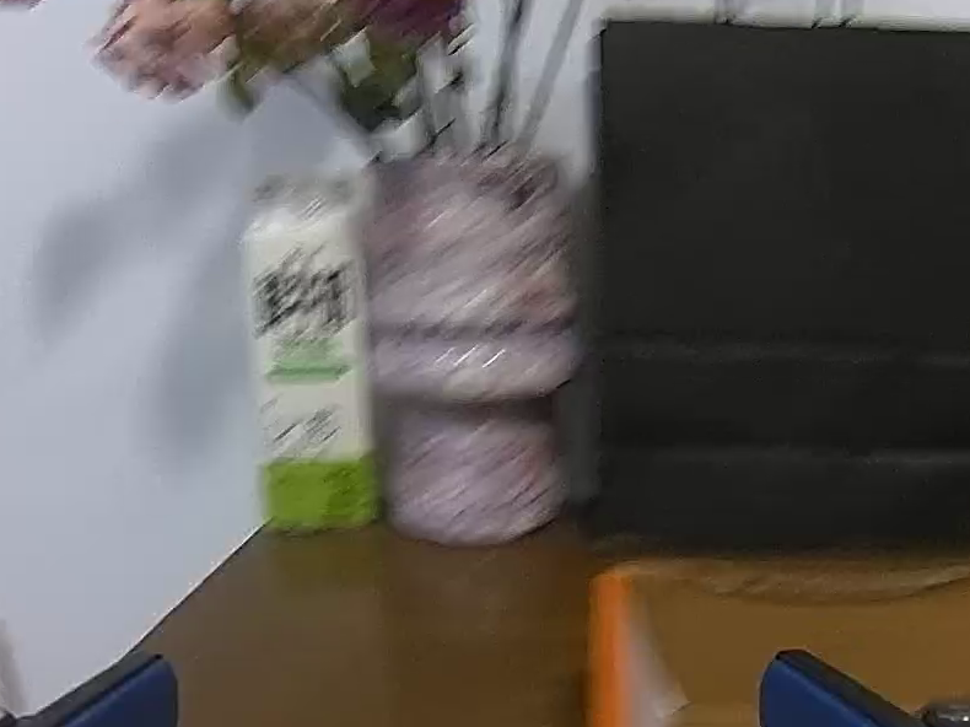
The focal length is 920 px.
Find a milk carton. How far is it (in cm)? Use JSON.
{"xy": [303, 256], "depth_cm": 58.1}
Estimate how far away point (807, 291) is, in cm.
51.8
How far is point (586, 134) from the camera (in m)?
0.61
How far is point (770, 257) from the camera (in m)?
0.52
